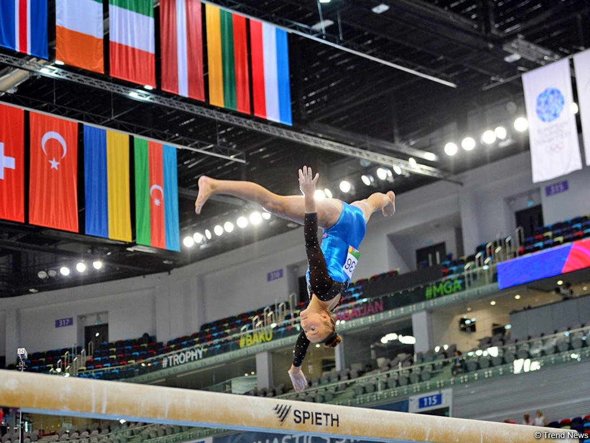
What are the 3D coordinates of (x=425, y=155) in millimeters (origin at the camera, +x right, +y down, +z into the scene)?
(3544, -1784, 23411)

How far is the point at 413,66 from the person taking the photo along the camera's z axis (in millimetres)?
18781

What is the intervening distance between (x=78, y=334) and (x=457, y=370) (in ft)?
57.7

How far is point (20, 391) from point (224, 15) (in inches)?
499

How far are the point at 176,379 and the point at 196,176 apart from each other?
23.6ft

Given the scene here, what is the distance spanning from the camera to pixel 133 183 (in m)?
18.7

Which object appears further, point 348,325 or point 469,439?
point 348,325

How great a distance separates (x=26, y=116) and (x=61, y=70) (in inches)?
45.6

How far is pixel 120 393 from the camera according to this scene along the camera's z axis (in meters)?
4.72

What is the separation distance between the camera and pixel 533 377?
18139mm

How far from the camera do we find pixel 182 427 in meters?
21.0

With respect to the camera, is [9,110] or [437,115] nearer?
[9,110]

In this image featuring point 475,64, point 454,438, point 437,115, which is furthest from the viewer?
point 437,115

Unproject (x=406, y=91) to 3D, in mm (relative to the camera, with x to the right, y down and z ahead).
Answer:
(2812, -3263, 21688)

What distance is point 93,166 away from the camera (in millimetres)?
17383

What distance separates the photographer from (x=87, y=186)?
1726cm

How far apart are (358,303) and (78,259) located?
1031 cm

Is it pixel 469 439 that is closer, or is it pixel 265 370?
pixel 469 439

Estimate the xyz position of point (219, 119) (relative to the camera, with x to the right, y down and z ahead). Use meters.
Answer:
(-1.61, -2.19, 18.43)

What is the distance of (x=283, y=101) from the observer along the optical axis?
1692 centimetres

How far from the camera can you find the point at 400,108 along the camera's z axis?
2284 centimetres

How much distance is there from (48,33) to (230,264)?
13.9 m

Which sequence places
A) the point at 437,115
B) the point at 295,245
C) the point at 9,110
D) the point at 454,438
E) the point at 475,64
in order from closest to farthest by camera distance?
the point at 454,438
the point at 9,110
the point at 475,64
the point at 437,115
the point at 295,245
